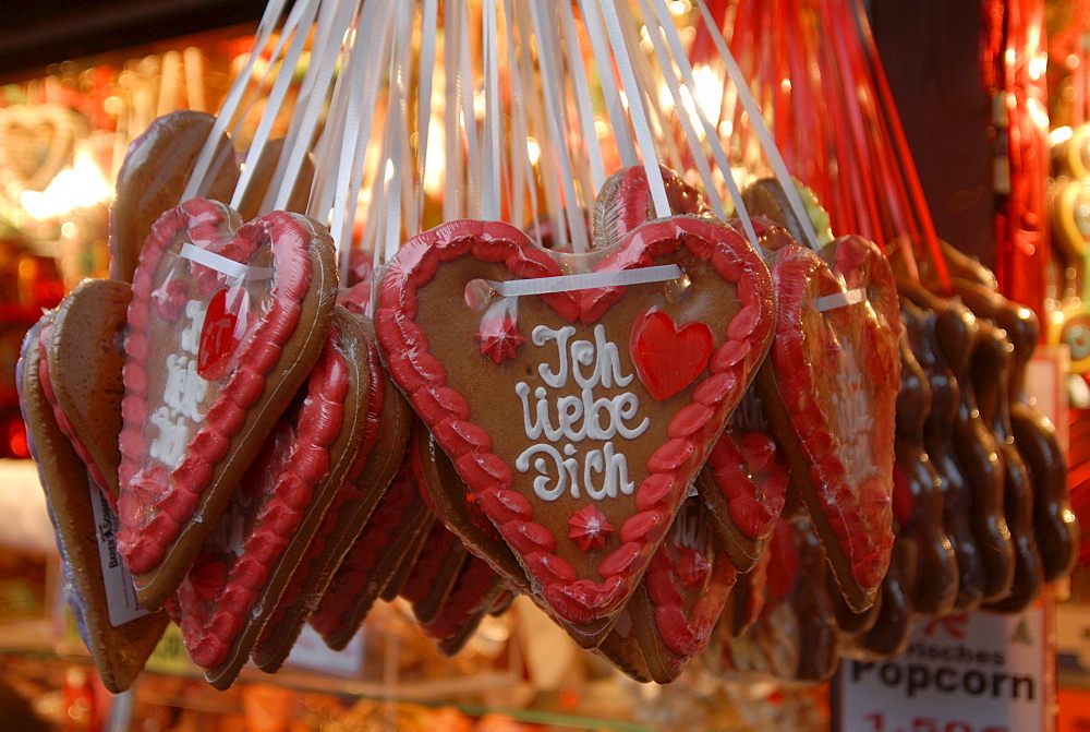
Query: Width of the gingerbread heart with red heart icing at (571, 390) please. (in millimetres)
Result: 152
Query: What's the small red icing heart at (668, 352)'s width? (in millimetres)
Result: 33
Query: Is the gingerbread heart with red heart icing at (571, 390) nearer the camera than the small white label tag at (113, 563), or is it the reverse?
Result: gingerbread heart with red heart icing
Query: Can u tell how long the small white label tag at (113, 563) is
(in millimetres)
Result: 64
